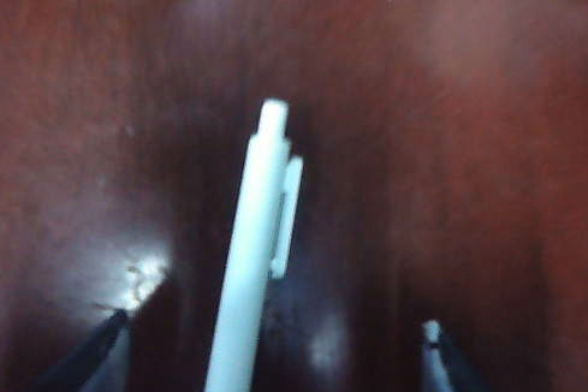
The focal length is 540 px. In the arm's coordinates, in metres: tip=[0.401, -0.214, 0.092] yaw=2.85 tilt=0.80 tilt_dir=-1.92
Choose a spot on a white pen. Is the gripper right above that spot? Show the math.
White pen: at (249, 273)
Where the gripper would land: (276, 320)
Offset right in the image ≈ -0.006 m
Offset up in the image ≈ 0.010 m
Image right, in the arm's axes = (cos(yaw), sin(yaw)) = (cos(2.85), sin(2.85)) = (-0.958, 0.287)
Image up, in the arm's axes = (-sin(yaw), cos(yaw)) = (-0.287, -0.958)
Move = offset right × image right + offset up × image up = -0.006 × (-0.958, 0.287) + 0.010 × (-0.287, -0.958) = (0.003, -0.011) m
Goal = tip + move = (0.401, -0.214) + (0.003, -0.011) = (0.404, -0.225) m
Length of the move = √(0.003² + (-0.011)²) = 0.011 m
Lined up (within 0.02 m)? 0.011 < 0.02, so yes
